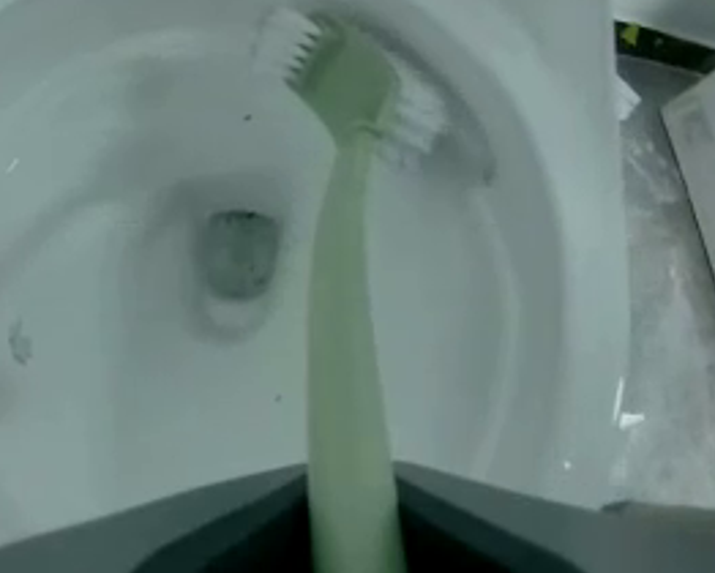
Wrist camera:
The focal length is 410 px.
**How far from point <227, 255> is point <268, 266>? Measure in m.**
0.04 metres

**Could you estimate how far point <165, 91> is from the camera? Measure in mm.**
Maybe 233 millimetres.

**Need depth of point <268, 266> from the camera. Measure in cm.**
35 centimetres from the camera.

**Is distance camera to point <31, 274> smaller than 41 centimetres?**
yes

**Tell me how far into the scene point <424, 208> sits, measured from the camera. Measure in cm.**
Estimated at 24 centimetres.

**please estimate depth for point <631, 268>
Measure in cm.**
Close to 65 centimetres.

